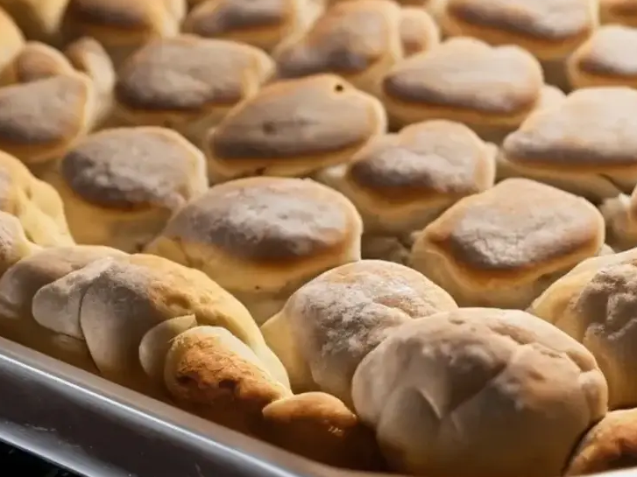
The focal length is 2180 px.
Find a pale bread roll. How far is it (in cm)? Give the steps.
Pixel: (478, 395)
Edge pixels: (353, 395), (605, 396)
Apparent size = sqrt((605 - 353)^2 + (396 - 395)^2) = 252 px
Physical size ≈ 6.7 cm
Distance from the camera = focal length * physical size / apparent size = 2180 * 6.7 / 252 = 58.0 cm
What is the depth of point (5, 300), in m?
0.657
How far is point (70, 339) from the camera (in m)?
0.644
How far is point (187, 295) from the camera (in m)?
0.642
